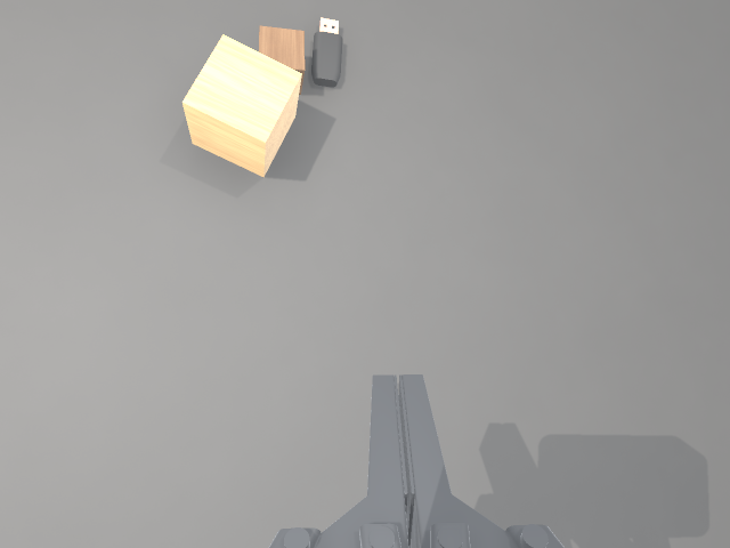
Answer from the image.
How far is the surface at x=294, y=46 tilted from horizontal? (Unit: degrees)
0
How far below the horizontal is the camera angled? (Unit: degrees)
73
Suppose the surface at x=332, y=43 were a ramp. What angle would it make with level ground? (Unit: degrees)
2
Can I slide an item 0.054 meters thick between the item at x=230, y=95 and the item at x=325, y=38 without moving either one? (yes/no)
No
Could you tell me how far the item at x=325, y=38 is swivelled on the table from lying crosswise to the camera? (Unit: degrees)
87
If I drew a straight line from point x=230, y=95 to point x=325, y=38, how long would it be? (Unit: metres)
0.094
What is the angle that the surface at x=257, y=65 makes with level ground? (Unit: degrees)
0
